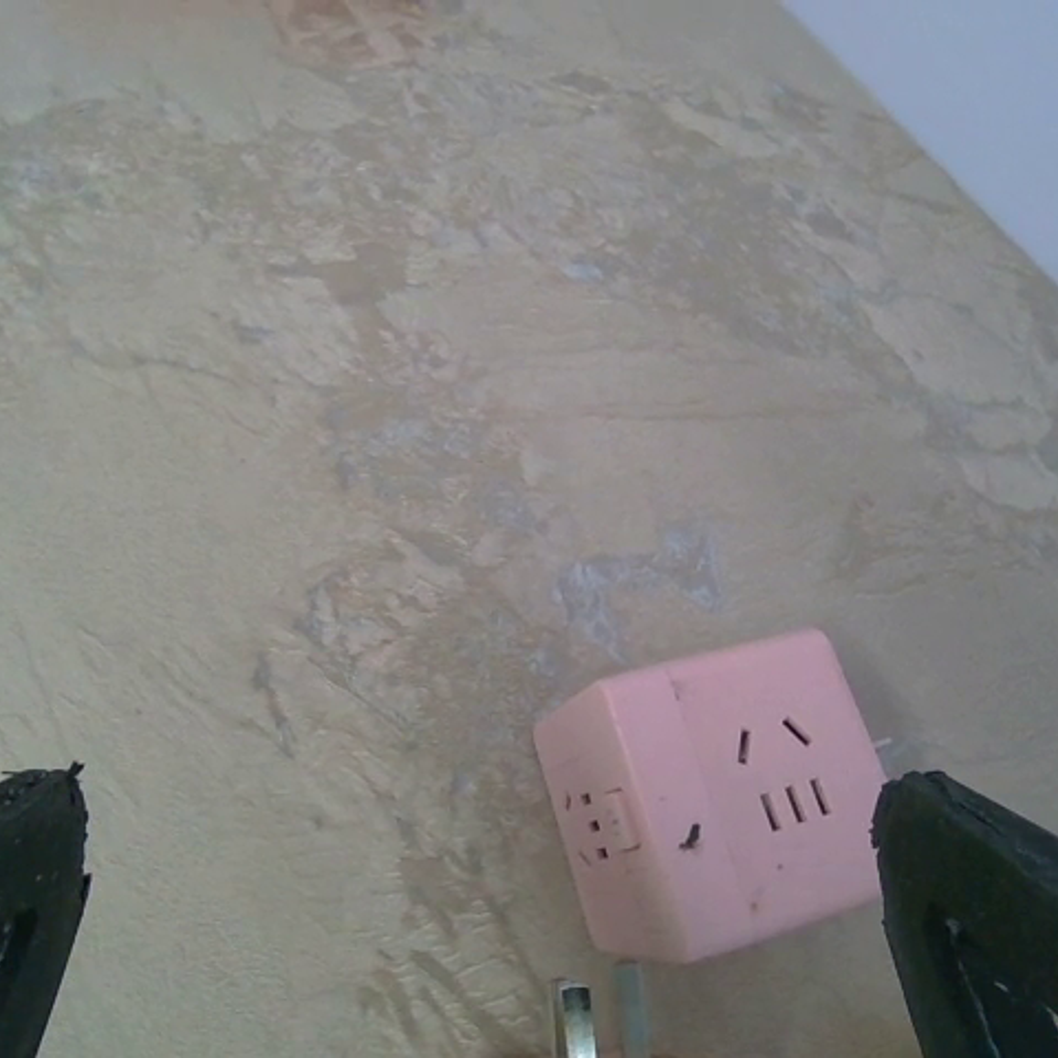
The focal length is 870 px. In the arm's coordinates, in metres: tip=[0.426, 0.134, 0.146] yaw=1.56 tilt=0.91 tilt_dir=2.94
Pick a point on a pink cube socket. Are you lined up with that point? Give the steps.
Pink cube socket: at (715, 781)
Spot straight below the gripper: (354, 874)
Error right in the picture: about 0.069 m
Error up in the picture: about 0.017 m
Picture right, in the arm's axes = (cos(yaw), sin(yaw)) = (cos(1.56), sin(1.56)) = (0.011, 1.000)
Picture up, in the arm's axes = (-sin(yaw), cos(yaw)) = (-1.000, 0.011)
Move = error right * picture right + error up * picture up = 0.069 * (0.011, 1.000) + 0.017 * (-1.000, 0.011) = (-0.016, 0.069) m
Target = tip + move = (0.426, 0.134) + (-0.016, 0.069) = (0.410, 0.203) m
Length of the move = sqrt((-0.016)^2 + 0.069^2) = 0.071 m
Lined up (within 0.02 m)? 0.071 >= 0.02, so no
